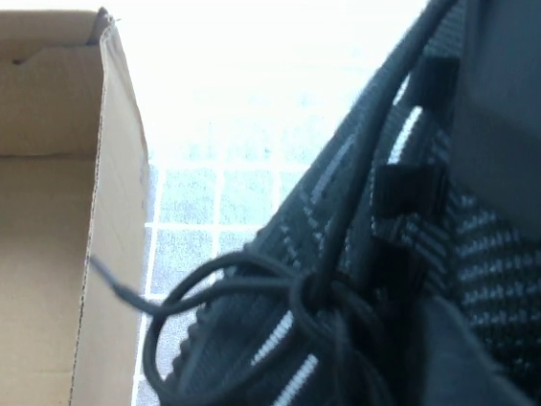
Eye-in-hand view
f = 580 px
Which one is farther, camera-wise: point (x=129, y=3) or point (x=187, y=182)?
[a] point (x=129, y=3)
[b] point (x=187, y=182)
=> a
Tell me the distance between the camera and point (x=136, y=126).
[a] 69.4 cm
[b] 34.6 cm
[c] 17.2 cm
=> b
Say whether point (x=56, y=259) is located less than 17 cm from the camera that shot this.
[a] Yes
[b] No
=> b
What is the depth value of point (x=265, y=170)?
[a] 39.5 cm
[b] 65.6 cm
=> a
Depth check: is point (x=294, y=168) in front of point (x=115, y=121) from the camera's point of view?
[a] Yes
[b] No
=> b
Using depth, how far is point (x=136, y=126) from point (x=187, y=182)?
[a] 5.8 cm
[b] 11.9 cm
[c] 4.1 cm
[d] 8.3 cm
=> a
